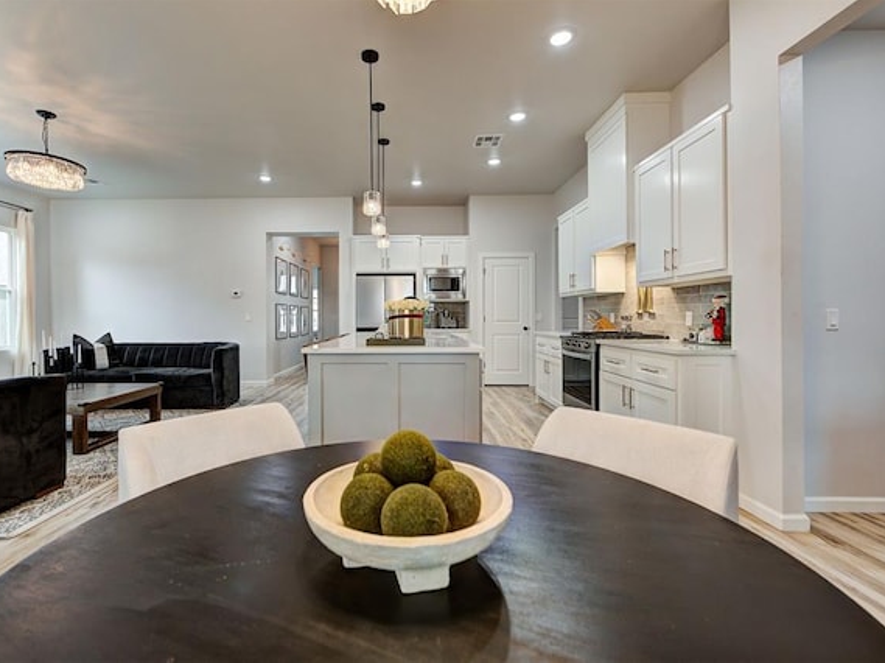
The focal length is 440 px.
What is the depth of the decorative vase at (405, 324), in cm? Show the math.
Endpoints: (386, 325), (424, 325)
Actual span ≈ 26.1 cm
Span in pixels = 424 − 386 = 38 px
Distance = focal length × actual span / span in pixels = 440 × 26.1 / 38 = 302.2 cm
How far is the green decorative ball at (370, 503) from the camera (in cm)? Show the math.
Endpoints: (375, 473), (358, 531)
Actual span ≈ 7.6 cm
Span in pixels = √((375 − 358)² + (531 − 473)²) = 60 px
Distance = focal length × actual span / span in pixels = 440 × 7.6 / 60 = 55.7 cm
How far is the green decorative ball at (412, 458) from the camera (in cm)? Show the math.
Endpoints: (380, 454), (437, 454)
Actual span ≈ 8.0 cm
Span in pixels = 437 − 380 = 57 px
Distance = focal length × actual span / span in pixels = 440 × 8.0 / 57 = 61.8 cm
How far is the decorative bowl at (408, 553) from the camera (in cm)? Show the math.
Endpoints: (302, 511), (512, 508)
Actual span ≈ 24.4 cm
Span in pixels = √((512 − 302)² + (511 − 508)²) = 210 px
Distance = focal length × actual span / span in pixels = 440 × 24.4 / 210 = 51.1 cm
